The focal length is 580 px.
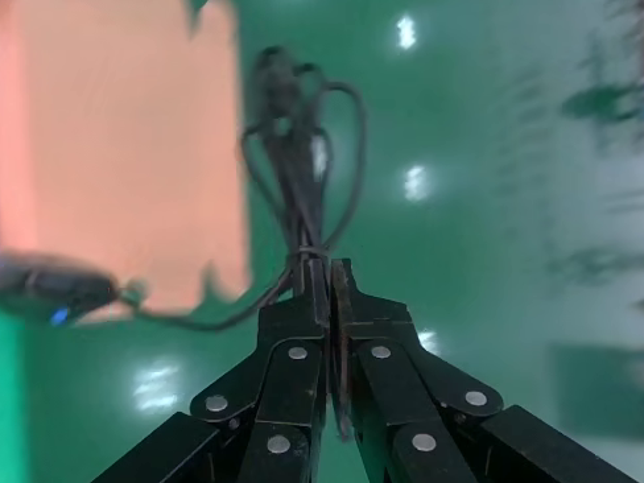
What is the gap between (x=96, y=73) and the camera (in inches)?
19.21

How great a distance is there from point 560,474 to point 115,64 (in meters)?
0.510

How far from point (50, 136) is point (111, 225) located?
3.33 inches

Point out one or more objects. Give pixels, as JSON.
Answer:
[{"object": "mouse", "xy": [40, 287]}]

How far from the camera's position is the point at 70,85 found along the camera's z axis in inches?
18.44

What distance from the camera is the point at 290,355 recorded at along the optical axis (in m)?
0.113

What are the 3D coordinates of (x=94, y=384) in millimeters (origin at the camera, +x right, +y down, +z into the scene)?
(-204, 128, 497)

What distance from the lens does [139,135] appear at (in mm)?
515

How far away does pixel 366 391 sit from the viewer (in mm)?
105

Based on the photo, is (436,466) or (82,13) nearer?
(436,466)

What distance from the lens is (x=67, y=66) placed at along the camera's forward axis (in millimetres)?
469

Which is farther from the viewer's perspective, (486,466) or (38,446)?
(38,446)

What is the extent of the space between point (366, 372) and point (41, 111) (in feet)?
1.414

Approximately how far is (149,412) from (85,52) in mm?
331

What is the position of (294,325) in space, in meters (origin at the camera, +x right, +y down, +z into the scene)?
(-0.006, 0.018, 0.125)

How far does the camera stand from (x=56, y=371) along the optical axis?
18.69 inches

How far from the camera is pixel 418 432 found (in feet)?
0.296

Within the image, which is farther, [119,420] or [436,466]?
[119,420]
